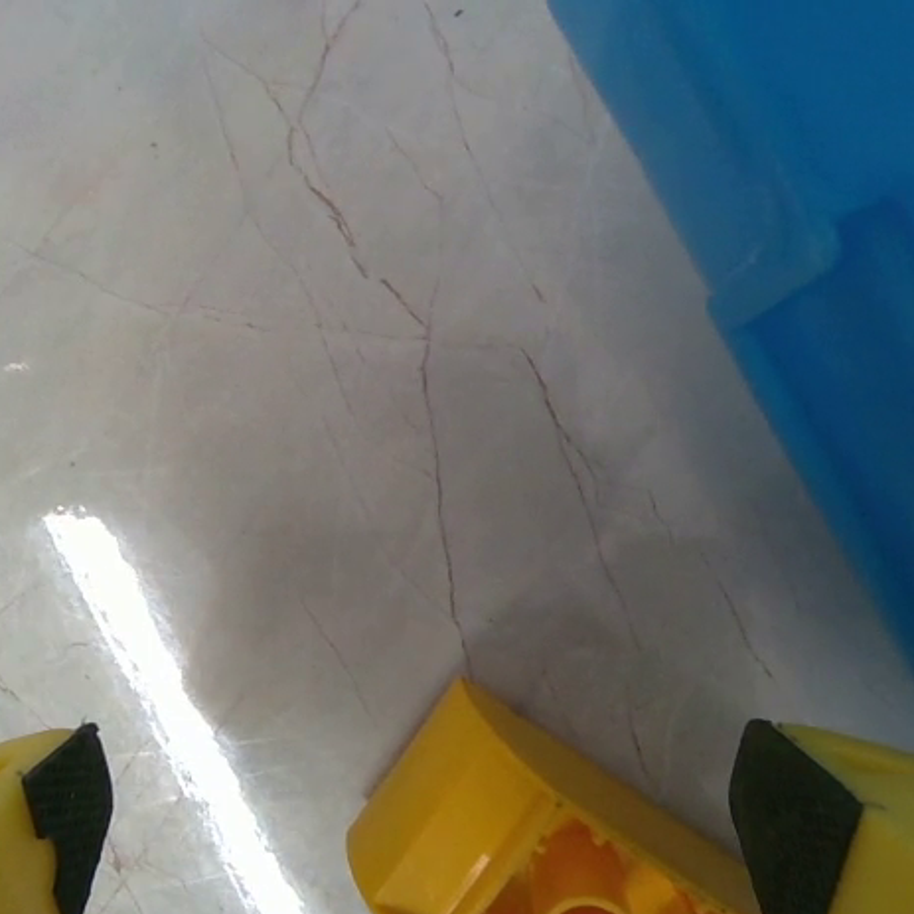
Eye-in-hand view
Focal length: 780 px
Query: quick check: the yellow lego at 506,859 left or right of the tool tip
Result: right
